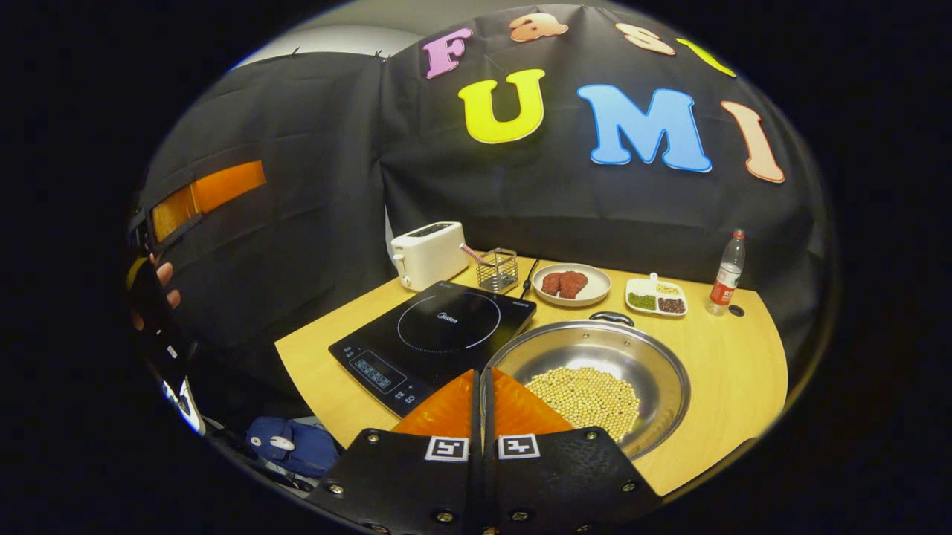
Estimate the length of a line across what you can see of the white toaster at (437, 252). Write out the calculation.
Real size: about 19.8 cm
Edges: (397, 267), (460, 244)
Size in pixels = sqrt((460 - 397)^2 + (267 - 244)^2) = 67 px
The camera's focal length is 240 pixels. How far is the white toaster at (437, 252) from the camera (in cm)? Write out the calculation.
Depth = focal length * real size / size in pixels = 240 * 19.8 / 67 = 70.9 cm
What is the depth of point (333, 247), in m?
0.985
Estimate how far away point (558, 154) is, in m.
0.606
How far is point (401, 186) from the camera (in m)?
1.003
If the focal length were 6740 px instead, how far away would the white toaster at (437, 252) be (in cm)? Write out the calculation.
Depth = focal length * real size / size in pixels = 6740 * 19.8 / 67 = 1991.8 cm
